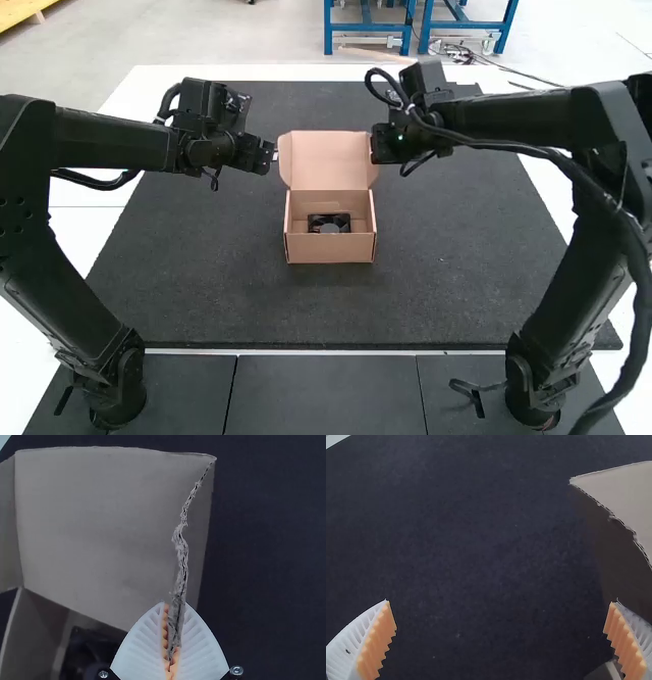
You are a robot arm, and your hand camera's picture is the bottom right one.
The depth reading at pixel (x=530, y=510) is 37.3cm.
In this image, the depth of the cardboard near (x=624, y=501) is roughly 18.8cm.
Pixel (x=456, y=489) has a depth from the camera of 40.8cm.
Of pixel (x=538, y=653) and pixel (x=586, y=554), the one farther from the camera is pixel (x=586, y=554).
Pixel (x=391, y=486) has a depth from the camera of 43.3cm.
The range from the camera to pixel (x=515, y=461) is 43.3cm.
